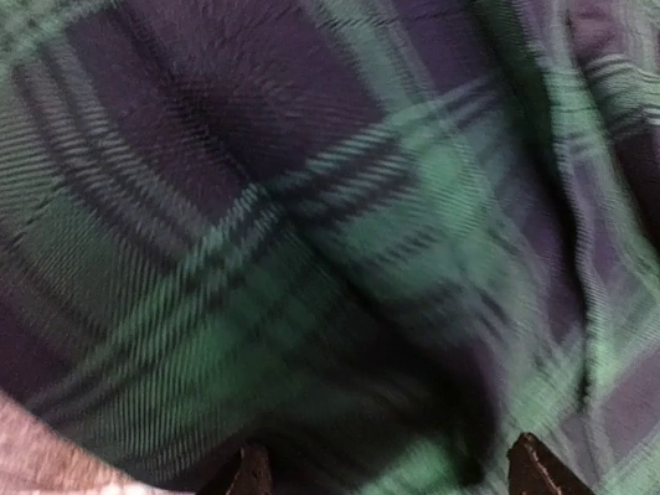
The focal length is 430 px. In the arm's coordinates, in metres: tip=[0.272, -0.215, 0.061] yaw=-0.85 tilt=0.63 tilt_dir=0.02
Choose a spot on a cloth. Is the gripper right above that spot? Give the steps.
Cloth: at (360, 204)
Where the gripper would land: (365, 434)
Gap right in the image ≈ -0.002 m
Gap up in the image ≈ 0.062 m
Image right, in the arm's axes = (cos(yaw), sin(yaw)) = (cos(-0.85), sin(-0.85)) = (0.660, -0.751)
Image up, in the arm's axes = (-sin(yaw), cos(yaw)) = (0.751, 0.660)
Move = gap right * image right + gap up * image up = -0.002 * (0.660, -0.751) + 0.062 * (0.751, 0.660) = (0.045, 0.042) m
New position = tip + move = (0.272, -0.215) + (0.045, 0.042) = (0.317, -0.173) m
Length of the move = sqrt(0.045^2 + 0.042^2) = 0.062 m
Lined up (within 0.02 m)? 0.062 >= 0.02, so no
